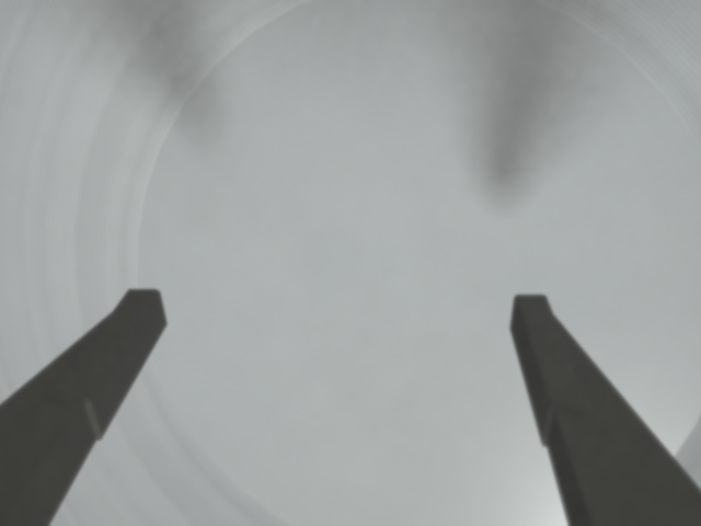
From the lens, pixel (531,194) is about 130 millimetres away.
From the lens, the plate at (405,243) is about 140 millimetres away.
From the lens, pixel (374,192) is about 140 millimetres away.
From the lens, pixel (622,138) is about 122 millimetres away.
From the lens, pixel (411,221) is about 139 millimetres away.
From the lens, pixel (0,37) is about 148 millimetres away.
